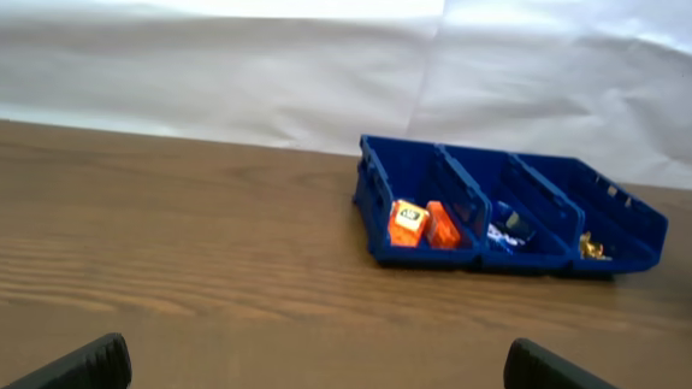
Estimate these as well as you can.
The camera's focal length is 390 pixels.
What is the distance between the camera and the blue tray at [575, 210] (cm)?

Approximately 38.1 cm

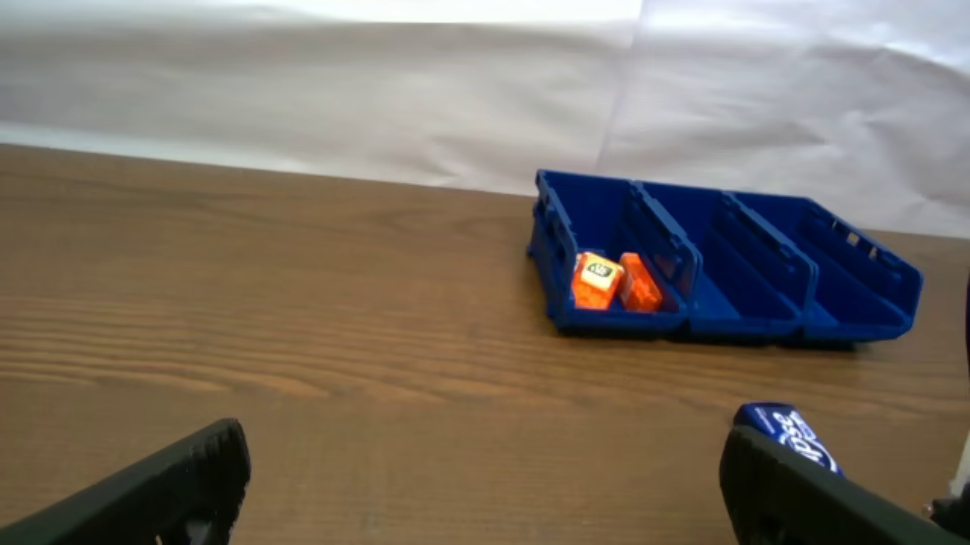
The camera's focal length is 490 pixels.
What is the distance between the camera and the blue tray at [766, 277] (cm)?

Approximately 42.2 cm

